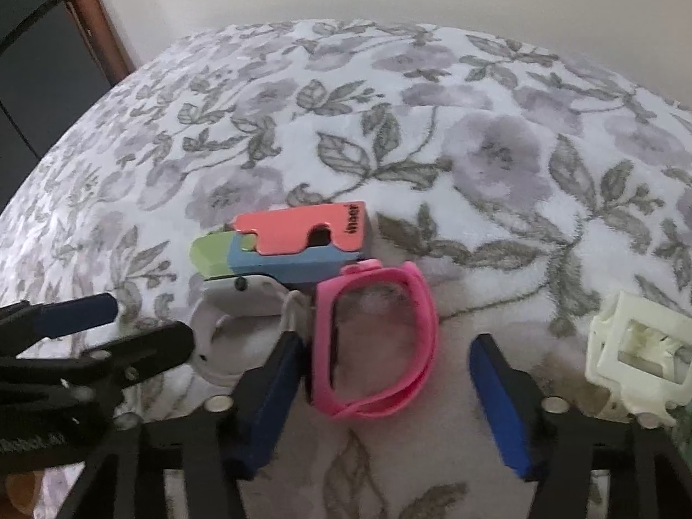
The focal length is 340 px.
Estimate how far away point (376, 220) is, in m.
0.177
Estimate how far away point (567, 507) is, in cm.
4.1
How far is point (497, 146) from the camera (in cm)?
19.2
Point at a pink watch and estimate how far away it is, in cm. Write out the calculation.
Position in the image: (360, 274)
Endpoints: (372, 417), (377, 260)
Size in pixels = √((377 - 372)² + (417 - 260)²) = 157 px
Actual size ≈ 6.2 cm
Distance = focal length × actual size / size in pixels = 340 × 6.2 / 157 = 13.4 cm
